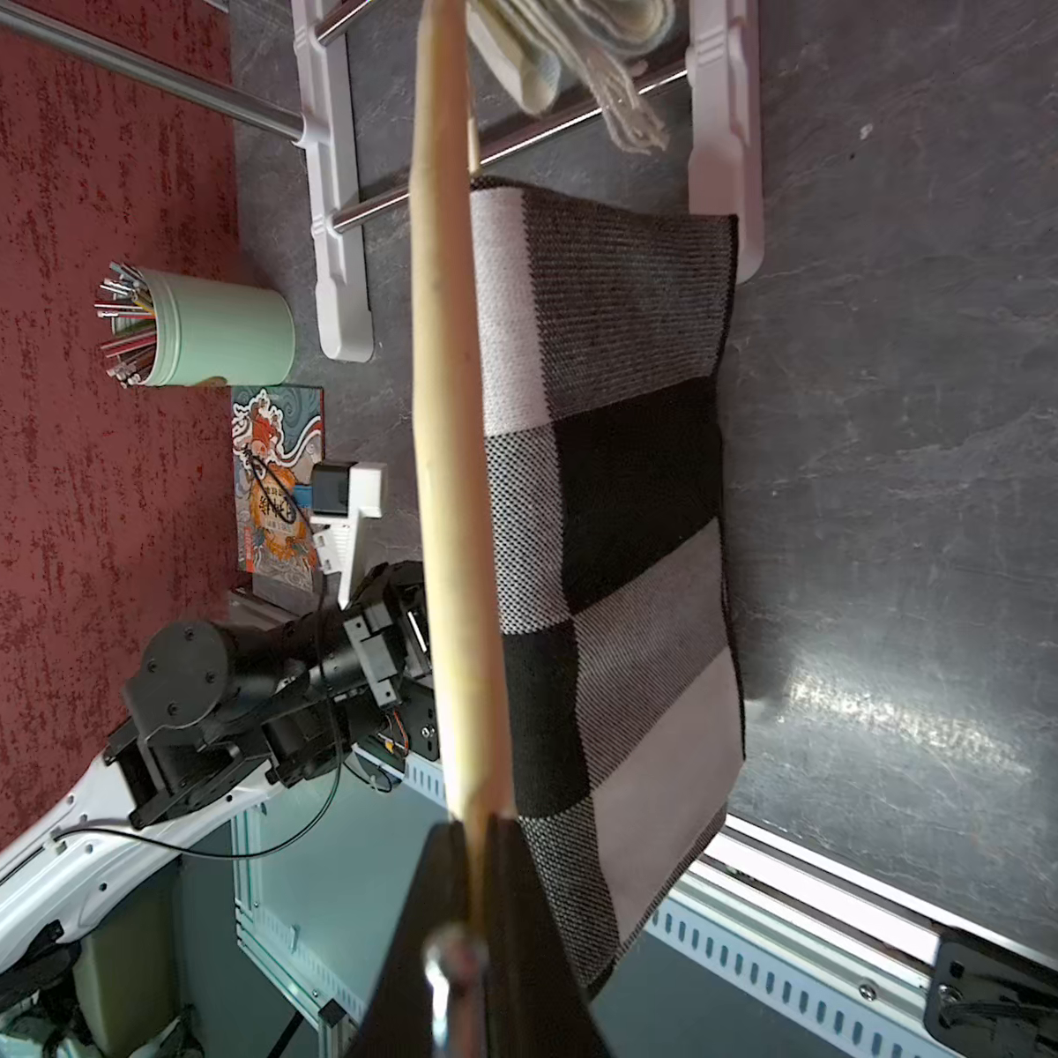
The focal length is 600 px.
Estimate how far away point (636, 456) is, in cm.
27.8
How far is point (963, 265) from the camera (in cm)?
32.3
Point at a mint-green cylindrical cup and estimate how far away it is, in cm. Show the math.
Pixel: (223, 324)
Edges: (156, 327), (294, 327)
Size in the image = 294 − 156 = 138 px
True size ≈ 14.7 cm
Distance = focal length × true size / size in the image = 600 × 14.7 / 138 = 63.9 cm
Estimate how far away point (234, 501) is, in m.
0.850
